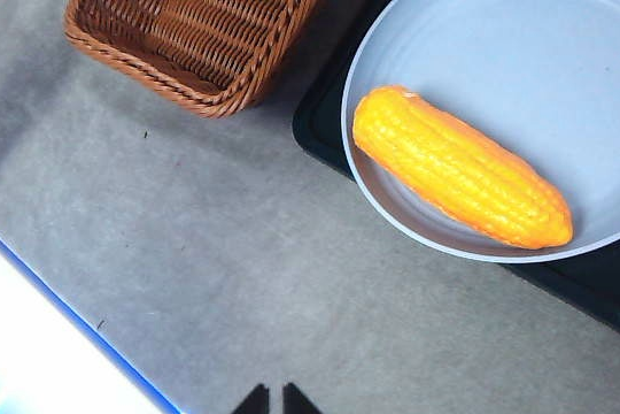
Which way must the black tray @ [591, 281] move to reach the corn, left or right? left
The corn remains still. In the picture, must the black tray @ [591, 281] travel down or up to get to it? up
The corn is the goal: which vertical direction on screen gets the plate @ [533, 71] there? down
